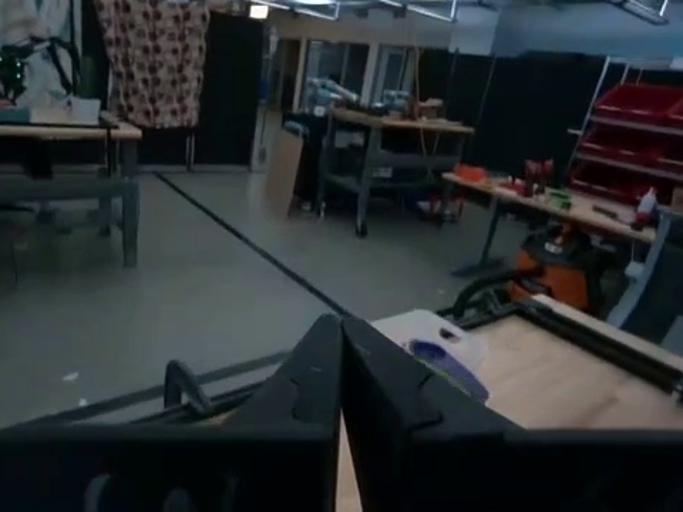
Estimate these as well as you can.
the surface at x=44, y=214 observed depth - 10.5 feet.
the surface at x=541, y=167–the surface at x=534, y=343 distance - 9.0 feet.
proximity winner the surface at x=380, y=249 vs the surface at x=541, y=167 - The surface at x=541, y=167.
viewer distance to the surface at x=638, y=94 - 13.8 feet.
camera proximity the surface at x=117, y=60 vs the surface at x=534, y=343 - The surface at x=534, y=343.
